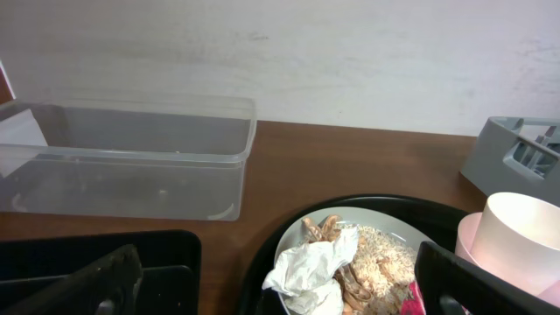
**How much should the claw move across and up or down to aim at the black tray at 38,261?**
Left by 21.6 centimetres; down by 12.1 centimetres.

**Give the horizontal offset in the image from the fingertips to the white cup at 516,243.**
Right by 19.8 centimetres.

**What is the forward (approach-axis) distance from the jaw tips to the black tray at 38,261?**
Approx. 11.3 centimetres.

